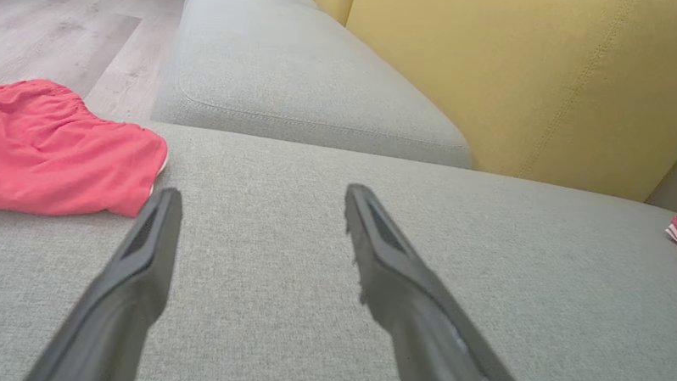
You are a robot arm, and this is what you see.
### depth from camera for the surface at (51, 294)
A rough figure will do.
8 in

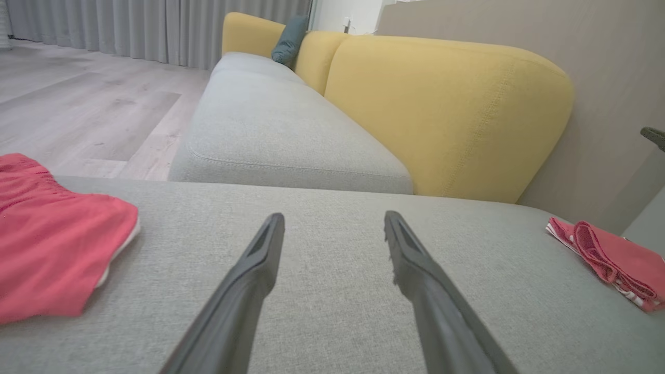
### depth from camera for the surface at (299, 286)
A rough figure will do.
8 in

